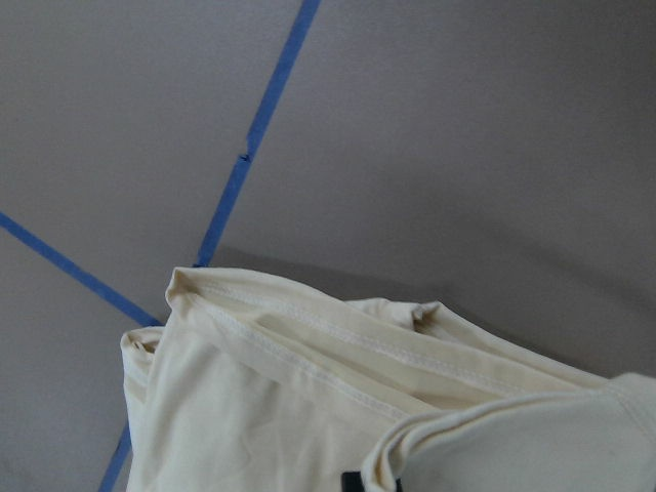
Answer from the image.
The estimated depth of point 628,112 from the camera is 215 mm.
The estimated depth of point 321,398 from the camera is 255 mm.
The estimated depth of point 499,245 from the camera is 237 mm.
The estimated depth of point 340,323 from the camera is 257 mm.
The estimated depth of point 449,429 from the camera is 188 mm.
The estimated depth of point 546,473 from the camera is 204 mm.
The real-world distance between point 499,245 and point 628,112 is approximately 83 mm.
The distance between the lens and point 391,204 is 254 mm.
